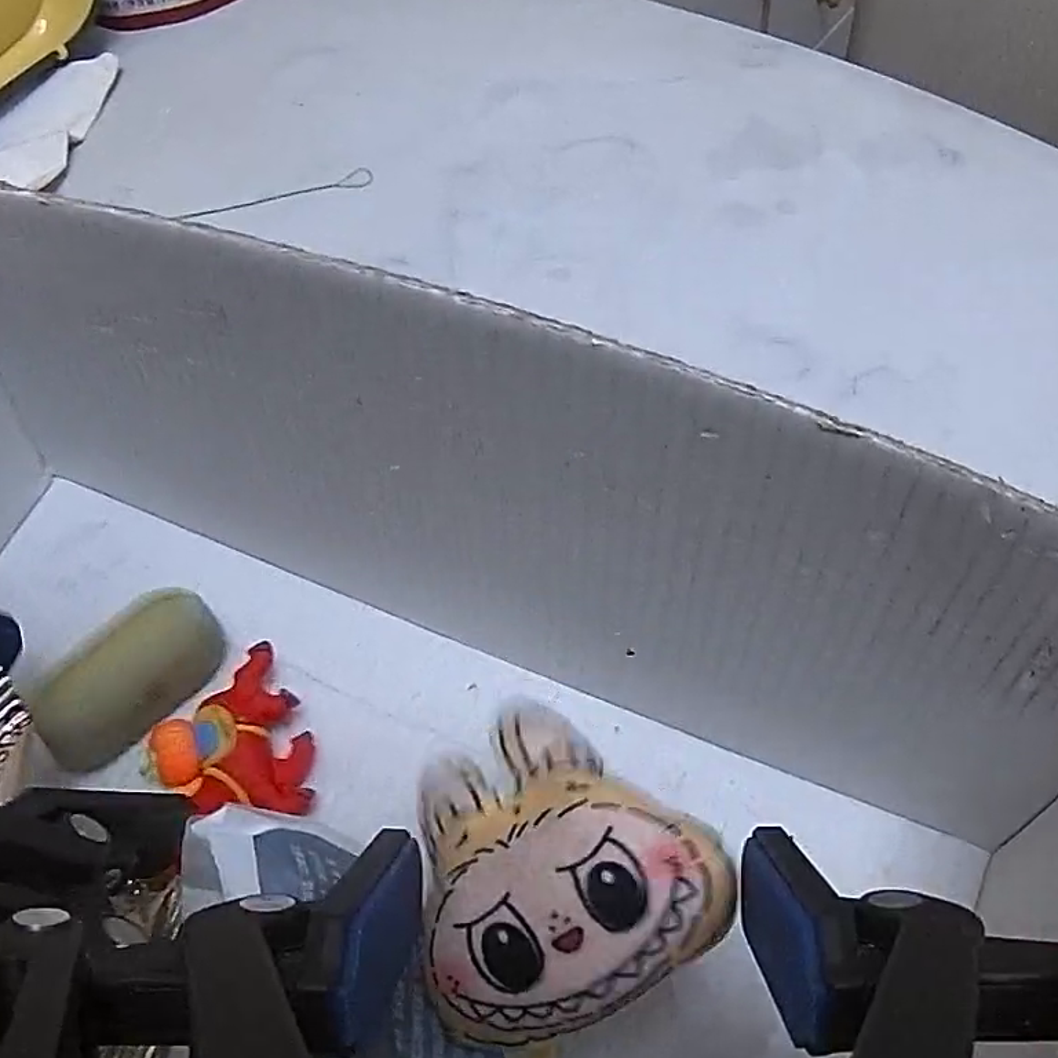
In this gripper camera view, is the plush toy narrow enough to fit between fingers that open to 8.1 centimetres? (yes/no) yes
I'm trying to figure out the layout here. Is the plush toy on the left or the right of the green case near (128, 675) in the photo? right
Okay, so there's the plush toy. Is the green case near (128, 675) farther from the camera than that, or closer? farther
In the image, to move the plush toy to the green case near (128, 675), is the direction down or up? up
